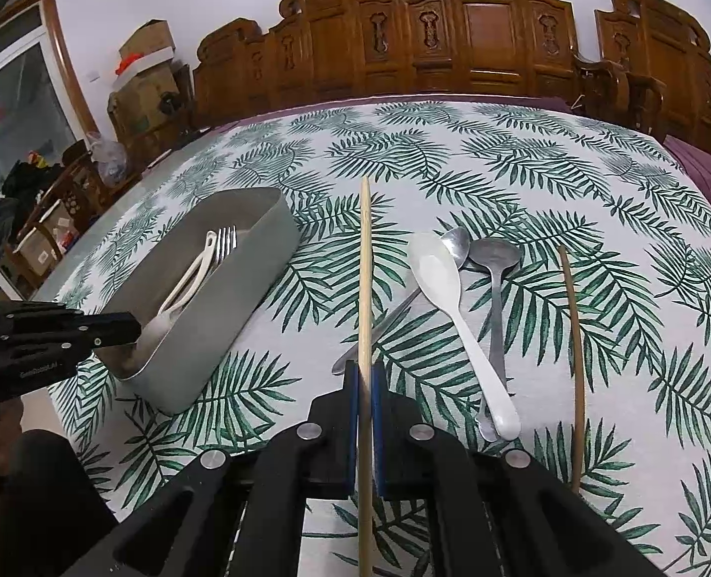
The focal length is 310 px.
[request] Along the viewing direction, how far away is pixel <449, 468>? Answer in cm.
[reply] The range from the camera to pixel <449, 468> is 6.2cm.
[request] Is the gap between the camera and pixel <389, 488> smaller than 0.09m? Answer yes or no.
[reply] Yes
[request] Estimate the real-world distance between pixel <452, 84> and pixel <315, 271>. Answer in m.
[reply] The segment joining pixel <452, 84> and pixel <315, 271> has a length of 1.167m.
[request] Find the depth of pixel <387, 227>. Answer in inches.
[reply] The camera sees pixel <387, 227> at a depth of 11.0in.
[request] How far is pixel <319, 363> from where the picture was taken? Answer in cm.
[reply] From the lens, pixel <319, 363> is about 19.6cm away.
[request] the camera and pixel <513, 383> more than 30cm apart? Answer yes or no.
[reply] No
